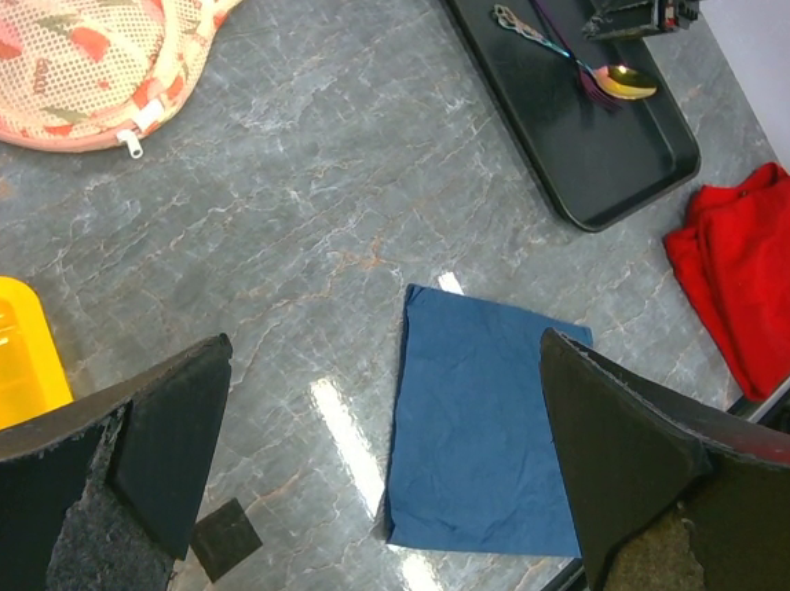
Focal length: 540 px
<question>Relative to the gripper, how far over to the left or right is the navy paper napkin located at (474, 477) (centimeters)? Use signs: + is right.</question>
<answer>6.9</answer>
<question>What distance is the navy paper napkin located at (474, 477) from the camera at (centimeters)?</question>
<answer>42.4</answer>
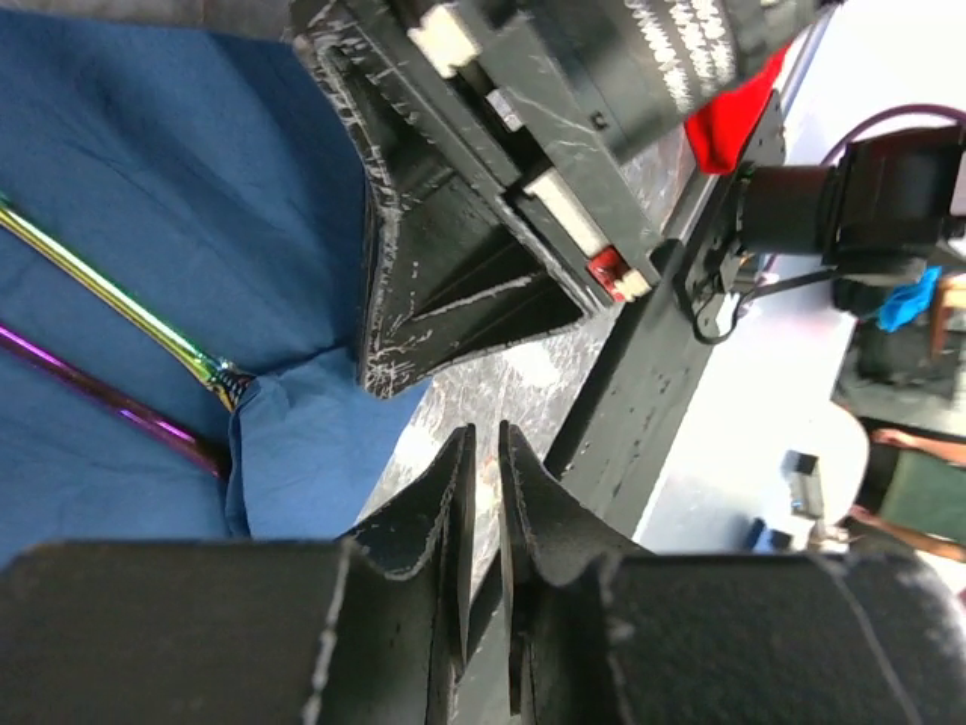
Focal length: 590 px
<question>Relative to the gripper, how far over to the left or right is the blue sheet located at (186, 157) (centimeters)? Positive means right.</question>
<answer>-7.6</answer>
<question>What distance is the blue sheet located at (186, 157) from the camera at (centimeters)?</question>
<answer>14.9</answer>
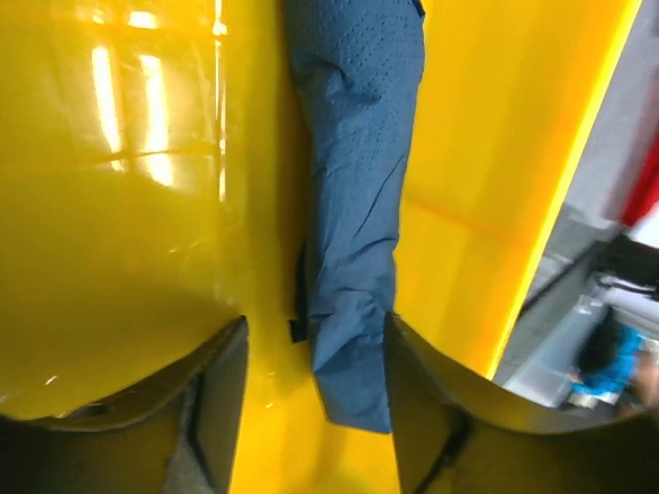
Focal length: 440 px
<question>Relative to the gripper, how far over to the left or right is the blue sheet located at (355, 50) (centimeters)? Count right as positive.</question>
<answer>1.1</answer>
<question>What distance is the blue sheet located at (355, 50) from the camera at (centimeters)?</question>
<answer>10.8</answer>
